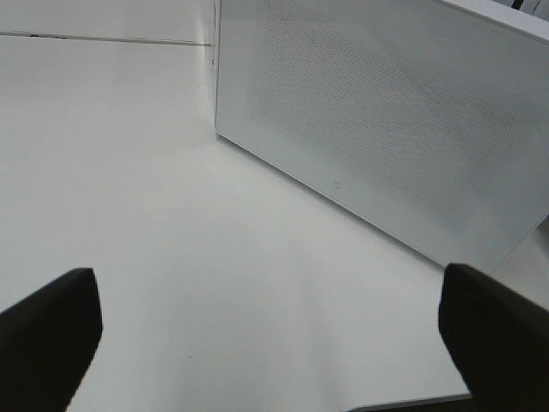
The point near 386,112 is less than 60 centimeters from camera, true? yes
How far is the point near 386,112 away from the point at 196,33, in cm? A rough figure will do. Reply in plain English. The distance of the point near 386,112 from the point at 196,33 is about 45 centimeters.
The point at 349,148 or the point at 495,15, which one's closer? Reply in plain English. When the point at 495,15 and the point at 349,148 are compared by distance to the camera, the closer is the point at 495,15.
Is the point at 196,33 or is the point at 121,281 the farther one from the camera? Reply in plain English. Comparing the point at 121,281 and the point at 196,33, the more distant object is the point at 196,33.
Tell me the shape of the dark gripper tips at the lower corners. They are rounded.
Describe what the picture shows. A plain white surface with a large grey, finely textured panel standing at the upper right, and two dark gripper fingers at the lower corners.
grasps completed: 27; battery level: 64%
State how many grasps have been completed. 27 grasps have been completed.
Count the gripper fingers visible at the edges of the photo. There are two gripper fingers.
